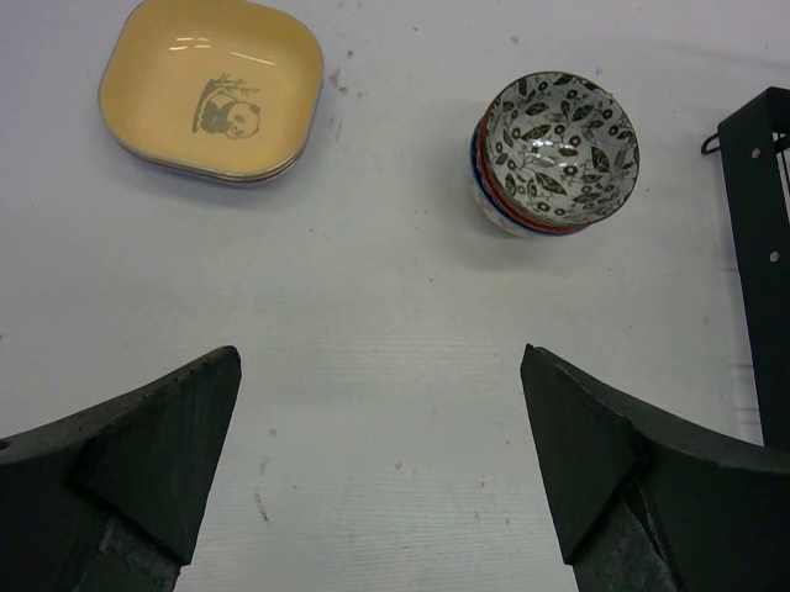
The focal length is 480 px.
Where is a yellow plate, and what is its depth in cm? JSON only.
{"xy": [210, 91], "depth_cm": 37.1}
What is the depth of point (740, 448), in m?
0.07
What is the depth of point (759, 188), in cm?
40.8
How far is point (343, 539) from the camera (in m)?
0.33
